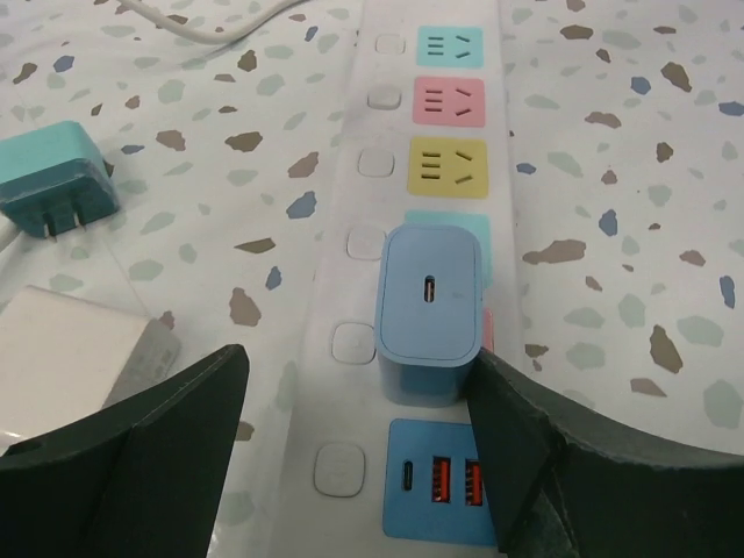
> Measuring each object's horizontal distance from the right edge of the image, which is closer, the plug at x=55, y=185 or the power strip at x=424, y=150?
The power strip
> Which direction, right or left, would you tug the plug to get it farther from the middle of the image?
Left
